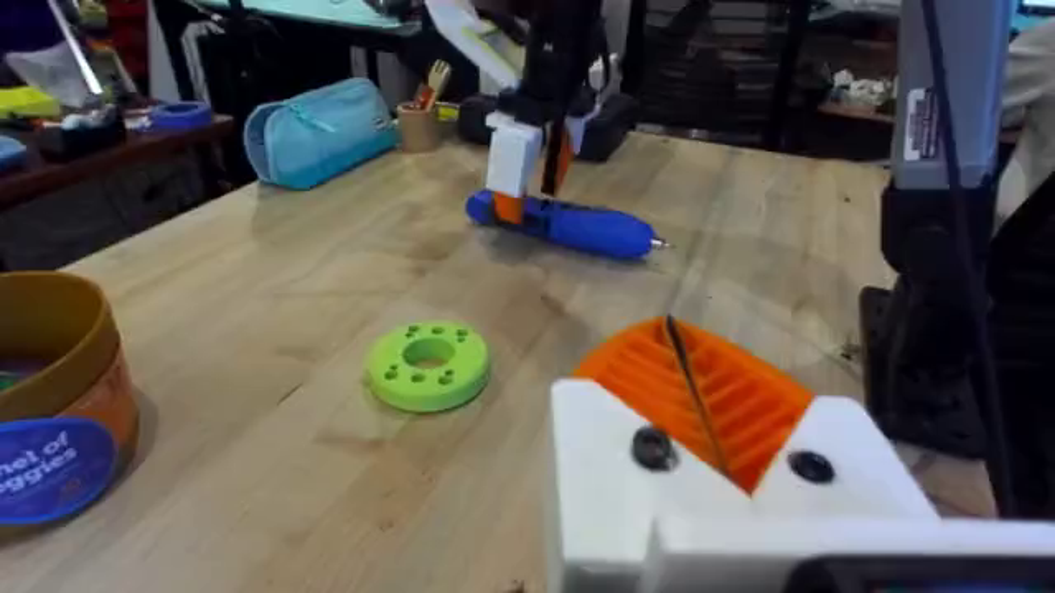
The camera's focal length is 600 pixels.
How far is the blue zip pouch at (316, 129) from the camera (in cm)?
73.8
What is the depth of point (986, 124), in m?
0.347
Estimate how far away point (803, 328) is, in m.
0.527
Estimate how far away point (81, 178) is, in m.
1.119
